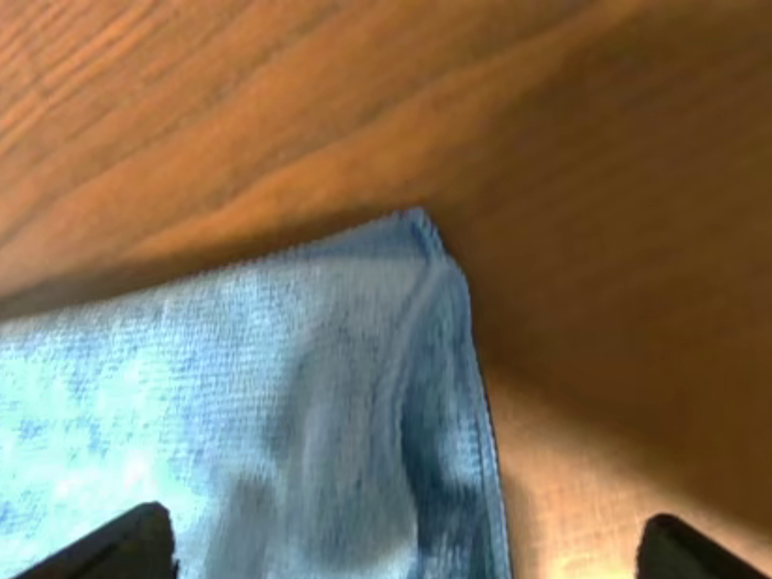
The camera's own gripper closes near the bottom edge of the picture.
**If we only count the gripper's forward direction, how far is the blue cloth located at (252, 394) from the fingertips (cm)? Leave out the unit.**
4.0

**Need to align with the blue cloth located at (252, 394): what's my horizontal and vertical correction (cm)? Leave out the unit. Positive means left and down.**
[3.2, -0.6]

